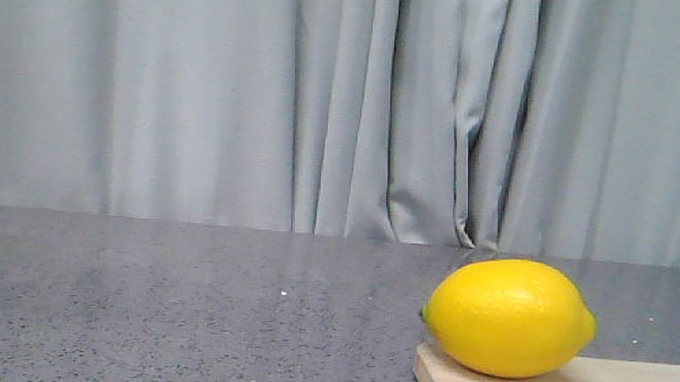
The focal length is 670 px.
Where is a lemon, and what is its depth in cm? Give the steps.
Pixel: (509, 317)
Endpoints: (462, 267), (556, 367)
Apparent size = √((556 − 462)² + (367 − 267)²) = 137 px
Physical size ≈ 7.3 cm
Depth = focal length × physical size / apparent size = 670 × 7.3 / 137 = 35.7 cm
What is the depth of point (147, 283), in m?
0.523
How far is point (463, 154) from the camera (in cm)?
70.0
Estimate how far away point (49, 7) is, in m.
0.643
